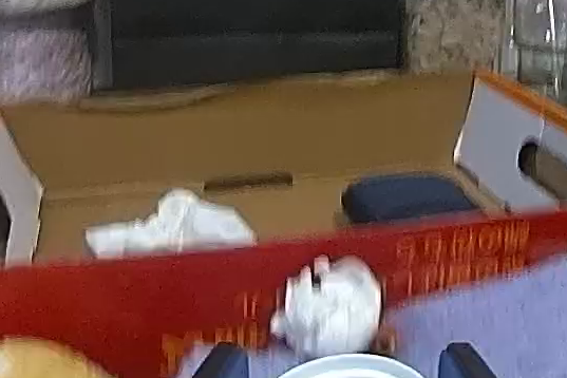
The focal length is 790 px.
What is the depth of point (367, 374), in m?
0.14
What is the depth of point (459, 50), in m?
0.73
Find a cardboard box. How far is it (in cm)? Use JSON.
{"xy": [33, 288], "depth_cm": 26.4}
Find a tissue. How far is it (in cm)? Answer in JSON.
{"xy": [332, 307], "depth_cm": 25.1}
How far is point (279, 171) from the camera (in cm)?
52.3
